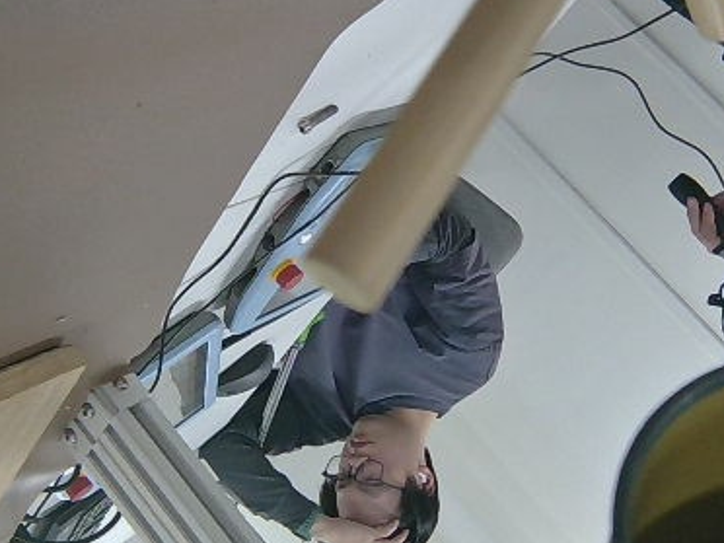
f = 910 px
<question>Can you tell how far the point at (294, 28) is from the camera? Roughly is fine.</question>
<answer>38cm from the camera.</answer>
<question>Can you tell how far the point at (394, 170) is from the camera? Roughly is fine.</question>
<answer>10cm from the camera.</answer>
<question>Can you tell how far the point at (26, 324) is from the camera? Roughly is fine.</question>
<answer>43cm from the camera.</answer>
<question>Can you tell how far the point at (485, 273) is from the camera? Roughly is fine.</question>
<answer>163cm from the camera.</answer>
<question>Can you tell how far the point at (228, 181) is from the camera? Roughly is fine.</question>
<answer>47cm from the camera.</answer>
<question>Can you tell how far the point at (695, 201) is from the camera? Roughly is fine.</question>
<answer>118cm from the camera.</answer>
